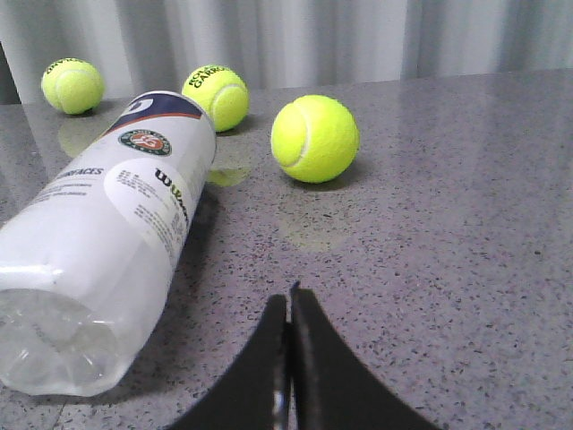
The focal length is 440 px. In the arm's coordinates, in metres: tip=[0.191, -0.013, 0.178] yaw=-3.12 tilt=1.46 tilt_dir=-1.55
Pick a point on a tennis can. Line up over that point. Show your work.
Tennis can: at (112, 223)
Spot straight below the gripper: below the picture
Error right in the picture ≈ -0.073 m
Error up in the picture ≈ 0.067 m
Picture right, in the arm's axes = (cos(yaw), sin(yaw)) = (cos(-3.12), sin(-3.12)) = (-1.000, -0.022)
Picture up, in the arm's axes = (-sin(yaw), cos(yaw)) = (0.022, -1.000)
Move = error right × picture right + error up × picture up = -0.073 × (-1.000, -0.022) + 0.067 × (0.022, -1.000) = (0.074, -0.065) m
Goal = tip + move = (0.191, -0.013) + (0.074, -0.065) = (0.265, -0.078) m
Length of the move = √(0.074² + (-0.065)²) = 0.098 m
Already lined up (within 0.02 m)? 0.098 ≥ 0.02, so no
